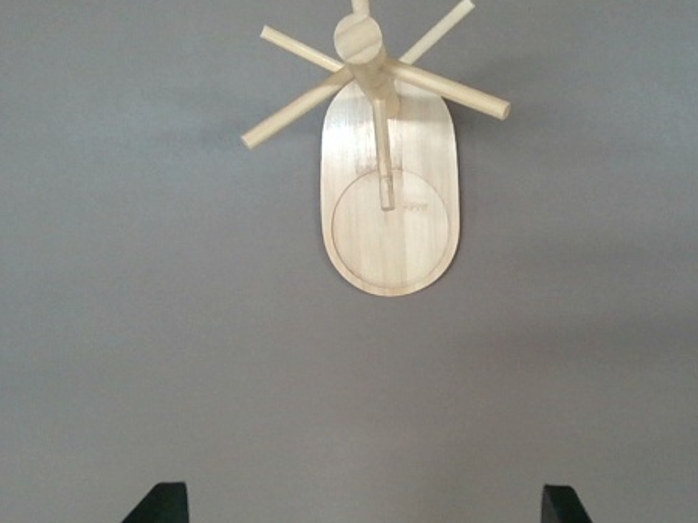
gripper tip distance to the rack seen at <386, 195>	29 cm
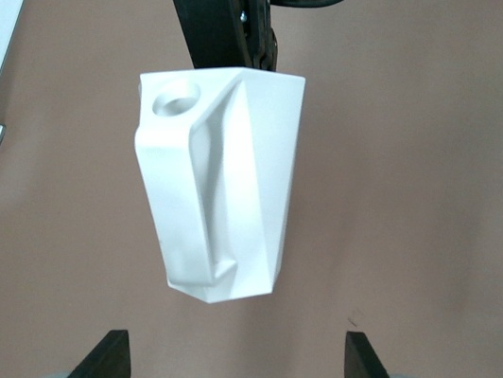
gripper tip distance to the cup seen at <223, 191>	7 cm
